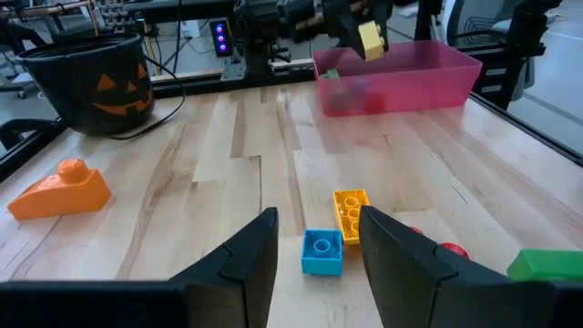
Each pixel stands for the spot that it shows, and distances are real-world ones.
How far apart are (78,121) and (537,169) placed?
0.636m

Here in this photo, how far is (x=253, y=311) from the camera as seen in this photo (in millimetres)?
68

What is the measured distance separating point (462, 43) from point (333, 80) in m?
0.524

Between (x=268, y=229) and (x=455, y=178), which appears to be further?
(x=455, y=178)

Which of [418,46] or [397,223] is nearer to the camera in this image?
[397,223]

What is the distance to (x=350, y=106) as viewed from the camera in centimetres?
47.2

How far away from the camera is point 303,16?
1.300ft

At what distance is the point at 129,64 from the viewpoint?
0.459 metres

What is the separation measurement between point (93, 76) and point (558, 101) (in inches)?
117.26

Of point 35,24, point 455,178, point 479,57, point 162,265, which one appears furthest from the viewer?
point 35,24

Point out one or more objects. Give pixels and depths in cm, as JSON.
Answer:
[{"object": "orange brick", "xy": [351, 211], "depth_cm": 27.0}, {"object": "blue brick", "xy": [321, 252], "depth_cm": 23.4}]

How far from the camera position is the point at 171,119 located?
52.7 cm

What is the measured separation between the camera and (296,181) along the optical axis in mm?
350

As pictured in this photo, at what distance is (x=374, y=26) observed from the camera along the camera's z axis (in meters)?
0.345

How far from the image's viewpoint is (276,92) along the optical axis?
600 mm

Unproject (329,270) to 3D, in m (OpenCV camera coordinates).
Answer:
(0.028, 0.082, 0.233)

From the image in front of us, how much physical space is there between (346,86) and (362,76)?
26mm

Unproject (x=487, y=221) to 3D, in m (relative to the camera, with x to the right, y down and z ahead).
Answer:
(0.183, 0.052, 0.276)
